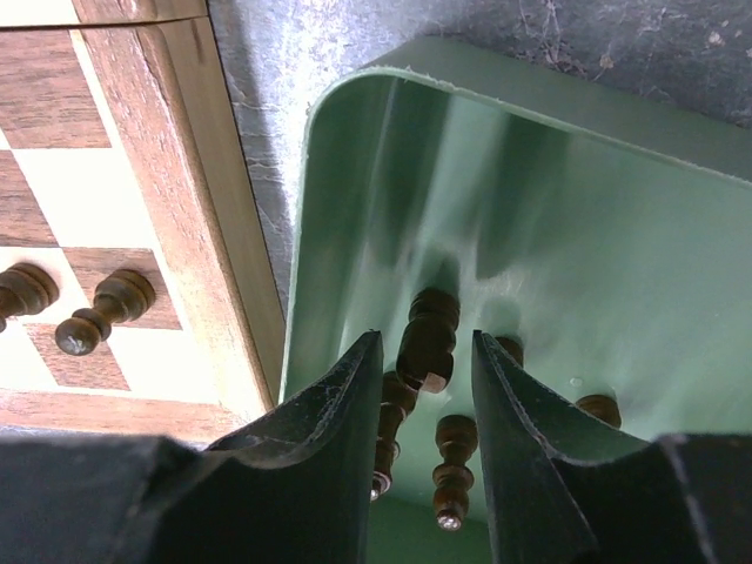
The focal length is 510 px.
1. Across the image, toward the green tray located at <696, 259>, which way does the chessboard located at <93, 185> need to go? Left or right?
right
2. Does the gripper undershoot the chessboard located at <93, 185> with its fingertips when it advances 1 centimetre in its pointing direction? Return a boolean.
true
